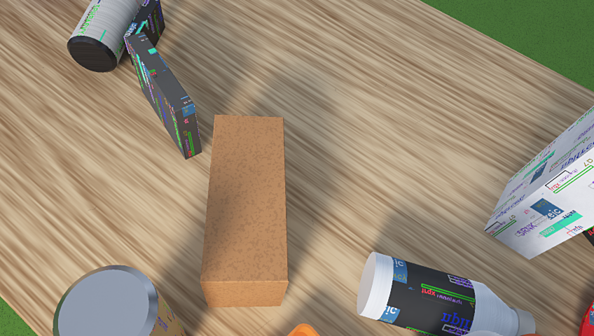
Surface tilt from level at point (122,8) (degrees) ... 44
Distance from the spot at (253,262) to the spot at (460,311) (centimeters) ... 17.0
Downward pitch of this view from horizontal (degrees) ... 58
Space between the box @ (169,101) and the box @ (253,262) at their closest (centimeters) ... 2.1
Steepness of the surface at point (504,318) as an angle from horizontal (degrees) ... 29
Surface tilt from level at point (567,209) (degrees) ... 90
